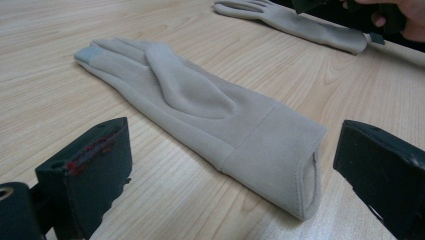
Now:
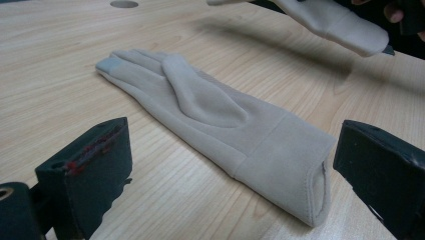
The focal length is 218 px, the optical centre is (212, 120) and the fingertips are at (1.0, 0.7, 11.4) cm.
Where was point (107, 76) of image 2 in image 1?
[87, 67]
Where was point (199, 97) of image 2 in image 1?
[185, 87]
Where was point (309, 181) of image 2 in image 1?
[299, 173]
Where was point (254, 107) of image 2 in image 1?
[242, 97]
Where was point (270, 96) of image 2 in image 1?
[259, 86]
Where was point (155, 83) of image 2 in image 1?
[138, 73]
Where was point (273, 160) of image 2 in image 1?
[262, 152]
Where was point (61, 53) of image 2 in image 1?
[37, 42]
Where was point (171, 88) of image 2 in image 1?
[155, 78]
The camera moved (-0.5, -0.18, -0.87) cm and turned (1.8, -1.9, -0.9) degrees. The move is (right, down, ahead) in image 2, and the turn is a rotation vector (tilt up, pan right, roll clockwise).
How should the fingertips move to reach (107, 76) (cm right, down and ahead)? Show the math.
In image 1: (87, 67)
Lens distortion: small
Without the rotation = (87, 67) rotated by (-1.8, 1.9, 0.9) degrees = (98, 73)
Parallax in x = 98 - 107 = -9 px, too small to triangulate
Estimated depth ≈ 21.9 cm
Right of the camera = (x - centre x) * depth / focal length = (107 - 212) * 21.9 / 218 = -10.5 cm
Down from the camera = (y - centre y) * depth / focal length = (76 - 120) * 21.9 / 218 = -4.4 cm
Offset = (right, down, depth) - fingertips = (-10.5, -4.4, 21.9) - (1.0, 0.7, 11.4) = (-11.5, -5.1, 10.5) cm
Between the fingers? no
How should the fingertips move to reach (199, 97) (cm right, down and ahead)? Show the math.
In image 1: (185, 87)
Lens distortion: small
Without the rotation = (185, 87) rotated by (-1.8, 1.9, 0.9) degrees = (193, 94)
Parallax in x = 193 - 199 = -6 px, too small to triangulate
Estimated depth ≈ 20.3 cm
Right of the camera = (x - centre x) * depth / focal length = (199 - 212) * 20.3 / 218 = -1.2 cm
Down from the camera = (y - centre y) * depth / focal length = (97 - 120) * 20.3 / 218 = -2.1 cm
Offset = (right, down, depth) - fingertips = (-1.2, -2.1, 20.3) - (1.0, 0.7, 11.4) = (-2.2, -2.8, 8.9) cm
Between the fingers? no
